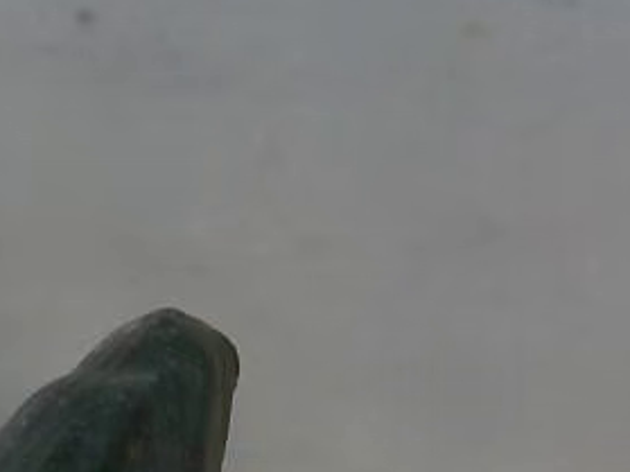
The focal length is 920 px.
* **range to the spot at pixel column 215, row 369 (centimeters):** 9.9
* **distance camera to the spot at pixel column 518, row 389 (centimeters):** 89.2
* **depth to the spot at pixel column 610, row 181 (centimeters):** 78.0
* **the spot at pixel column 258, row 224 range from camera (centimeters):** 89.4
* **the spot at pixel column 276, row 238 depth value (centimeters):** 89.6
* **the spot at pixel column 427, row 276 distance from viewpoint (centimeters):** 86.6
